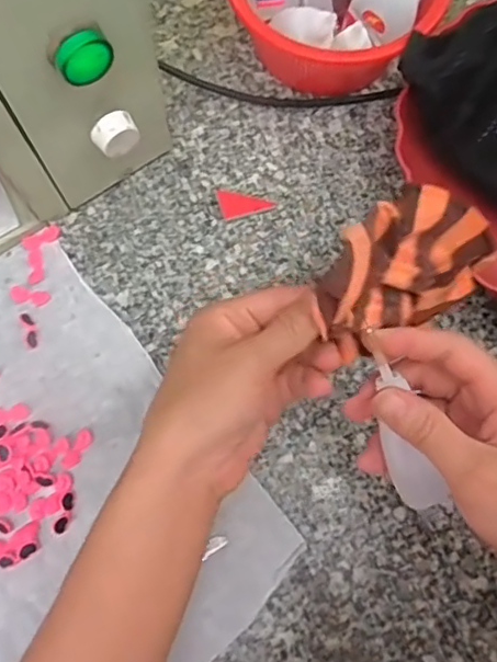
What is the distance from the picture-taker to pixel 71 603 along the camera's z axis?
0.275 meters

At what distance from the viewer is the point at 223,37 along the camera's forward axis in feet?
1.502

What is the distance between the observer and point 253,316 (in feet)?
0.996

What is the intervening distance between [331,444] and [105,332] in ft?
0.524

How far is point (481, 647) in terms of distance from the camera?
0.363 metres

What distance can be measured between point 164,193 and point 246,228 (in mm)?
63

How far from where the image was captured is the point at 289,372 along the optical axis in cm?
32.3

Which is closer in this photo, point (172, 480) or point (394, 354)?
point (172, 480)

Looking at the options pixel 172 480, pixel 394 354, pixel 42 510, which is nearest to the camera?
pixel 172 480

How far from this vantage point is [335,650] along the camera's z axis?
1.182 feet

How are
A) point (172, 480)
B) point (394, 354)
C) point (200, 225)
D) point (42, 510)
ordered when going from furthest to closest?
point (200, 225) → point (42, 510) → point (394, 354) → point (172, 480)

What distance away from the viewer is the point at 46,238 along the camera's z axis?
0.414 metres

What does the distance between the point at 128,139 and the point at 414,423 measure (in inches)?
8.66

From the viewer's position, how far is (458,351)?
29.1 centimetres

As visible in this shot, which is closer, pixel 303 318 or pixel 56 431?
pixel 303 318

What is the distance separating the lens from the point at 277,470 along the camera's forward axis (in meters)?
0.383

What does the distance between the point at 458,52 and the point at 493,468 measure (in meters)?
0.244

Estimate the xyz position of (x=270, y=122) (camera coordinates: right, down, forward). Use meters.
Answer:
(0.016, -0.154, 0.442)

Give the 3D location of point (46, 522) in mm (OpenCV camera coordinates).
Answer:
(-117, 109, 368)

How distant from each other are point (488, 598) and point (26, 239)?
362 mm

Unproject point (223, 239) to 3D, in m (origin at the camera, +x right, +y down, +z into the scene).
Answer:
(-0.017, -0.064, 0.419)

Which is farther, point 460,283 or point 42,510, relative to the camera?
point 42,510

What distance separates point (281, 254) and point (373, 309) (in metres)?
0.122
